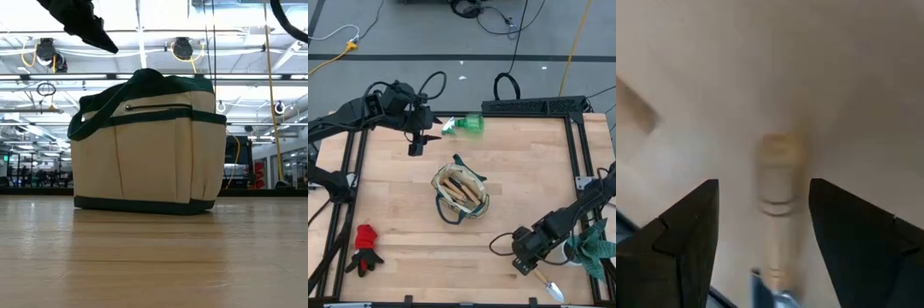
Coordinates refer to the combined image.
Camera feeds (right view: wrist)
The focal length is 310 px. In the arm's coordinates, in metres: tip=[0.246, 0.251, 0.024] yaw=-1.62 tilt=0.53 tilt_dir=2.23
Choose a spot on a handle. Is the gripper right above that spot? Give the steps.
Handle: pixel (777, 193)
Going straight down, the gripper lands at: (781, 154)
Gap right in the image ≈ 0.001 m
Gap up in the image ≈ -0.022 m
Image right, in the arm's axes = (cos(yaw), sin(yaw)) = (cos(-1.62), sin(-1.62)) = (-0.049, -0.999)
Image up, in the arm's axes = (-sin(yaw), cos(yaw)) = (0.999, -0.049)
Move = gap right × image right + gap up × image up = 0.001 × (-0.049, -0.999) + (-0.022) × (0.999, -0.049) = (-0.022, 0.000) m
Target = tip + move = (0.246, 0.251) + (-0.022, 0.000) = (0.224, 0.251) m
Distance to move = √((-0.022)² + 0.000²) = 0.022 m
Lined up (within 0.02 m)? 0.022 ≥ 0.02, so no
